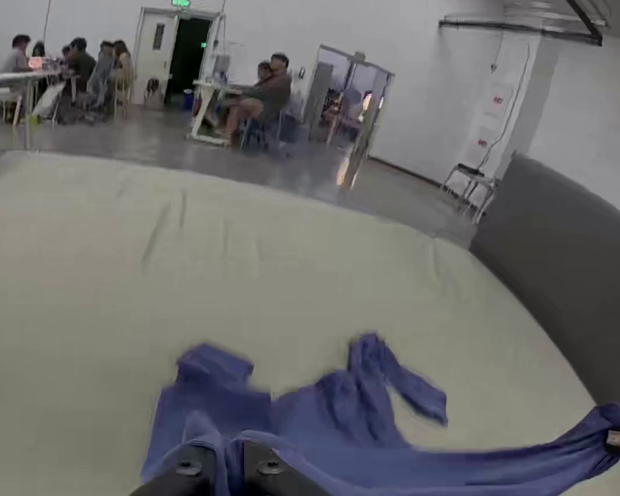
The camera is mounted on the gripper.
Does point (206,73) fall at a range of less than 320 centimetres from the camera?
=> No.
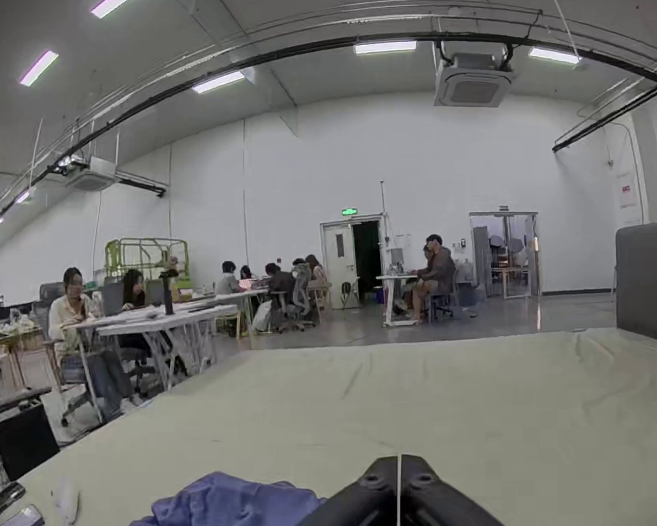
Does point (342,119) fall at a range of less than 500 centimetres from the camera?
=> No.
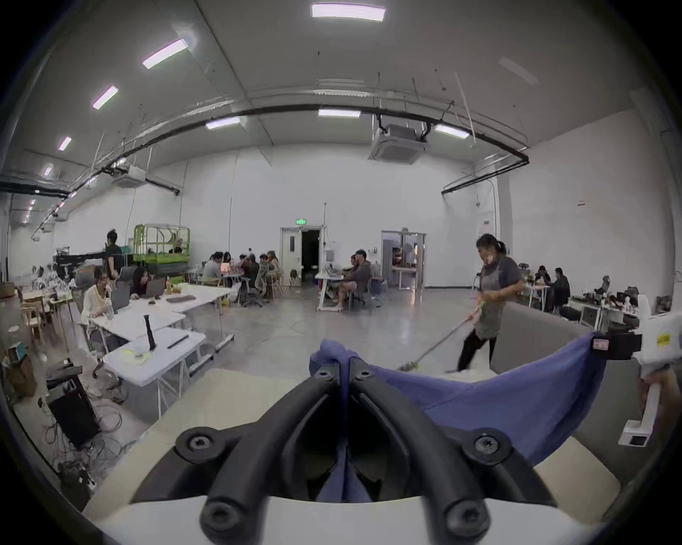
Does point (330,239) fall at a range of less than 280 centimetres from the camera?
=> No.
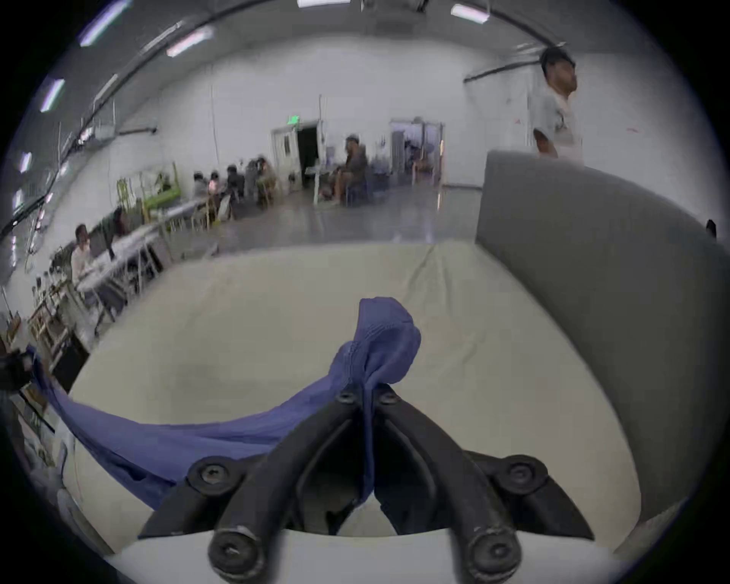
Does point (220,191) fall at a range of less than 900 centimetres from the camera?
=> Yes.
